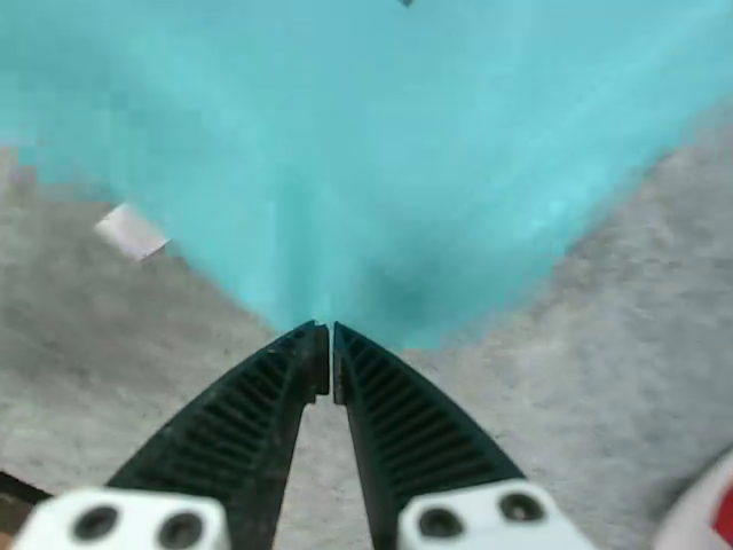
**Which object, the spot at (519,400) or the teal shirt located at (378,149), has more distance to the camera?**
spot at (519,400)

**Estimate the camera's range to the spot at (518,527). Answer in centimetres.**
7

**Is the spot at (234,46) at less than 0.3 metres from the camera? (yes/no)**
Yes

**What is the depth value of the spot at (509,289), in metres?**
0.16

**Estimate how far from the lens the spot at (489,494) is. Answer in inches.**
3

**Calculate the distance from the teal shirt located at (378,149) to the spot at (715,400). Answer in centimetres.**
15

